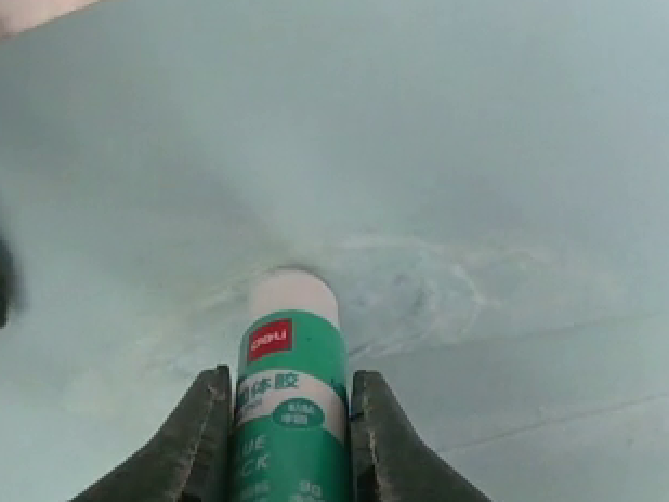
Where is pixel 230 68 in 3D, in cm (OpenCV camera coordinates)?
(-1.9, -3.3, 15.6)

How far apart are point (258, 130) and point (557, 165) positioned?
56 millimetres

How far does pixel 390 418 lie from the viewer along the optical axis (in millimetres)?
117

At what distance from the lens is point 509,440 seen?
0.18m

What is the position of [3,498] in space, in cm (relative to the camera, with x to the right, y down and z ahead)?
(-7.7, 5.8, 19.5)

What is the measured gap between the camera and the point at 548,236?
16.4 cm

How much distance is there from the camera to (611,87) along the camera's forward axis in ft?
0.50

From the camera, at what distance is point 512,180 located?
0.528 ft

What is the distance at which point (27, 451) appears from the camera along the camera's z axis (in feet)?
0.62

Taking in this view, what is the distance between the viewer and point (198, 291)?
0.17 meters

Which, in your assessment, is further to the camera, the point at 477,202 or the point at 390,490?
the point at 477,202

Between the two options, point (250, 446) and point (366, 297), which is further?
point (366, 297)

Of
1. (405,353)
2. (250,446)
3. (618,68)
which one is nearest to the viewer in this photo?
(250,446)

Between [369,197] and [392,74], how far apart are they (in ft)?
0.08

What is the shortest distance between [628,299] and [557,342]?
0.02 meters

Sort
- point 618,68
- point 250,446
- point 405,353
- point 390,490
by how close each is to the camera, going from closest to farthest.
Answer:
1. point 390,490
2. point 250,446
3. point 618,68
4. point 405,353

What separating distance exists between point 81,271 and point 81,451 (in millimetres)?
44

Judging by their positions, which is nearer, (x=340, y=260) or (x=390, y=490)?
(x=390, y=490)

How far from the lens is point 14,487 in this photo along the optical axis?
194 millimetres

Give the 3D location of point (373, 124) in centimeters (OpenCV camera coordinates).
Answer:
(0.7, -2.3, 15.8)

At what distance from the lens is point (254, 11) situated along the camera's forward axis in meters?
0.15

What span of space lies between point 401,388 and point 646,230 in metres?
0.06

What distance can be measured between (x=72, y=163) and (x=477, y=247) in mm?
80
